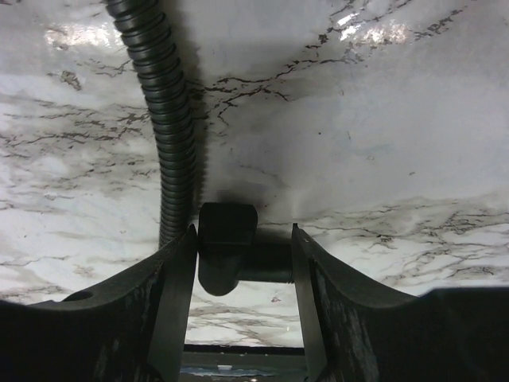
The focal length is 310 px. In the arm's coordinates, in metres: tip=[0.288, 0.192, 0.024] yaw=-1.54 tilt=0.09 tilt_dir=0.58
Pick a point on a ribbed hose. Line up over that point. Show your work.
Ribbed hose: at (141, 24)
Spot straight below the gripper: (243, 233)
Offset right in the picture ≈ -0.024 m
Offset up in the picture ≈ 0.094 m
Picture right, in the arm's axes = (cos(yaw), sin(yaw)) = (cos(-1.54), sin(-1.54)) = (0.031, -1.000)
Picture up, in the arm's axes = (-sin(yaw), cos(yaw)) = (1.000, 0.031)
Move = offset right * picture right + offset up * picture up = -0.024 * (0.031, -1.000) + 0.094 * (1.000, 0.031) = (0.093, 0.027) m
Goal = tip + move = (0.288, 0.192) + (0.093, 0.027) = (0.381, 0.219) m
Length of the move = sqrt(0.093^2 + 0.027^2) = 0.097 m
Lined up before moving (within 0.02 m)? 0.097 >= 0.02, so no
